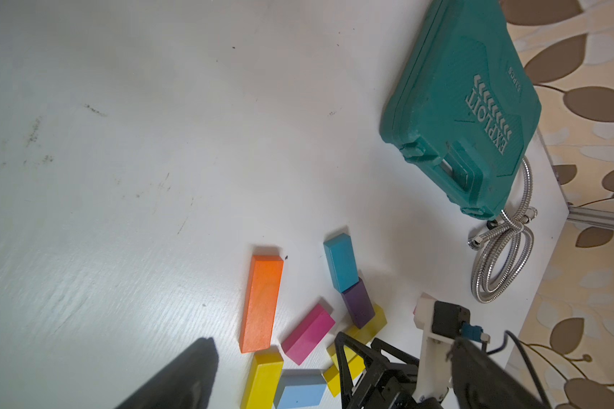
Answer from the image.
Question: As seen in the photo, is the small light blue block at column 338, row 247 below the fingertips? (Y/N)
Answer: N

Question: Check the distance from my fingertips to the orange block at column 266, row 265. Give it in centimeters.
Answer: Around 14.9 centimeters

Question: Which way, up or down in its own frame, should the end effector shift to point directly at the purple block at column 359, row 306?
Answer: Down

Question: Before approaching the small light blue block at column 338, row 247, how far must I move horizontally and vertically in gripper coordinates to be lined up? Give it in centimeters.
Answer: Right: 0.5 centimeters; down: 6.5 centimeters

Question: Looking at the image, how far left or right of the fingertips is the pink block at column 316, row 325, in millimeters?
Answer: Left: 20 millimeters

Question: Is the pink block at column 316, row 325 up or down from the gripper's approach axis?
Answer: Down

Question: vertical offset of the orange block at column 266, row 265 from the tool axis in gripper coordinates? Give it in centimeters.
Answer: Down: 5.6 centimeters

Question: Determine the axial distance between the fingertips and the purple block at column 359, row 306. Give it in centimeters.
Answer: Around 16.3 centimeters

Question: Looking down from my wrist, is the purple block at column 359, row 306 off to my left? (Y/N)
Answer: N

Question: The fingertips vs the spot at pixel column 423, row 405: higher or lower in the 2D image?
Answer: Higher

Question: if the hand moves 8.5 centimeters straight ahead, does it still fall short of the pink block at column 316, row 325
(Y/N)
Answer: Y

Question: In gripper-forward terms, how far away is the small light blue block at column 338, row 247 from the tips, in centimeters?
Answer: Around 16.4 centimeters

